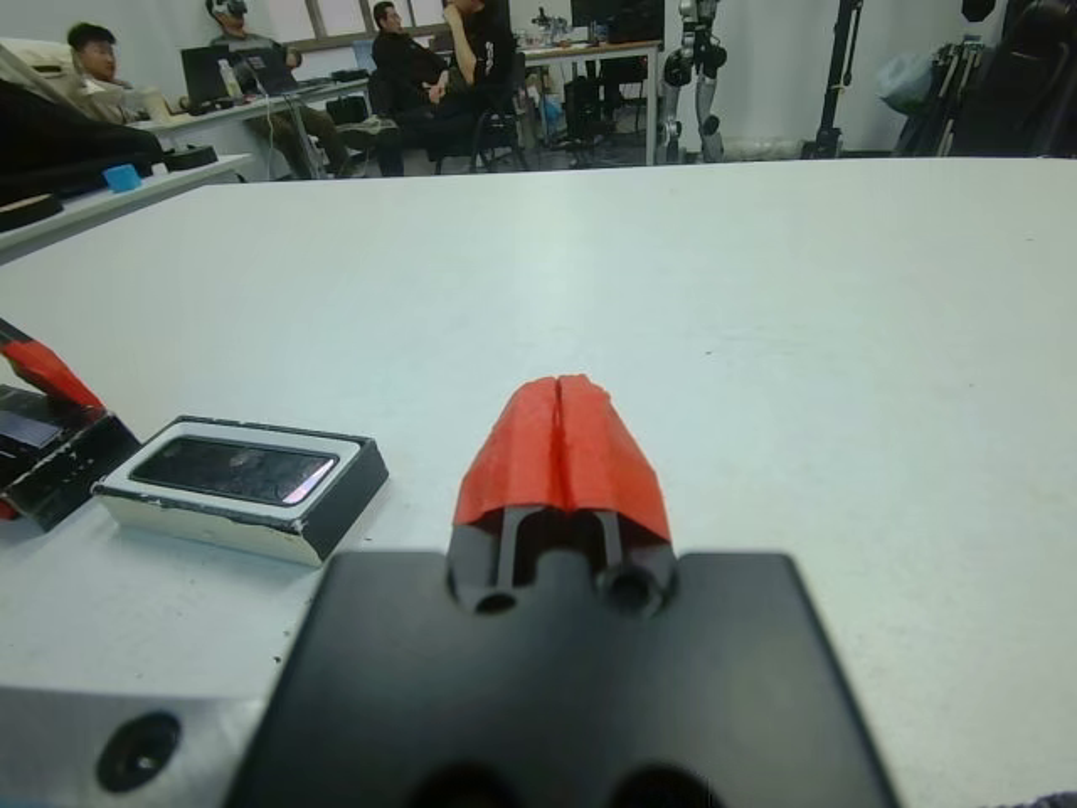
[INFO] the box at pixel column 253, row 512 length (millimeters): 107
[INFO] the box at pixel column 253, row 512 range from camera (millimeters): 175
